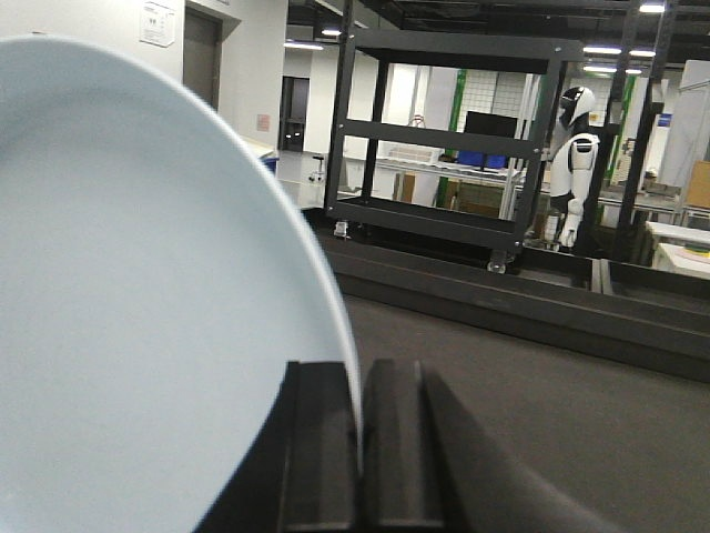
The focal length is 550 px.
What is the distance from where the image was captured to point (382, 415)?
0.314 feet

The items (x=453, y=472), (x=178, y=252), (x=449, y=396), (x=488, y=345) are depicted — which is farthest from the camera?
(x=488, y=345)

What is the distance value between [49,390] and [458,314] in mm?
956

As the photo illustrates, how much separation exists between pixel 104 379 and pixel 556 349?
3.057 ft

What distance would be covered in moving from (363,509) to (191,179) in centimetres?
9.7

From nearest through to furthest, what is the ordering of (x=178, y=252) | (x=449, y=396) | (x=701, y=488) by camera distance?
(x=449, y=396) → (x=178, y=252) → (x=701, y=488)

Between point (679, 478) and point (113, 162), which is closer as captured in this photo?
point (113, 162)

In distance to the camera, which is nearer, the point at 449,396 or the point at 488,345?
the point at 449,396

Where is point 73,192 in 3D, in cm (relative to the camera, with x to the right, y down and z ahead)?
(-8.1, -1.6, 16.0)

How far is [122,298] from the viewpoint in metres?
0.16

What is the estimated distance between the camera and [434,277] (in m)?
1.09

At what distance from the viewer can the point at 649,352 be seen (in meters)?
0.93

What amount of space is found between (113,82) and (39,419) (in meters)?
0.10

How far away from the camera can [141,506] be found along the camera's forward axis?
0.502ft

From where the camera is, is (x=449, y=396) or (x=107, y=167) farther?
(x=107, y=167)

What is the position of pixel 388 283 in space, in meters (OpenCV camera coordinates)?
(0.070, 0.072, 1.133)

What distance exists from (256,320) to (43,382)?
0.234 feet

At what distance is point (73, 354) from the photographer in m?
0.16

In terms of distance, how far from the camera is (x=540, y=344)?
0.99 metres

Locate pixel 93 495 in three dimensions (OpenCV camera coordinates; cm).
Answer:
(-7.4, 7.0, 15.7)

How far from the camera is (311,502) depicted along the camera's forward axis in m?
0.08

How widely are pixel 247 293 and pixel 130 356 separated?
4.2 centimetres

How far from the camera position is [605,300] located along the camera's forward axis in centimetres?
114.3
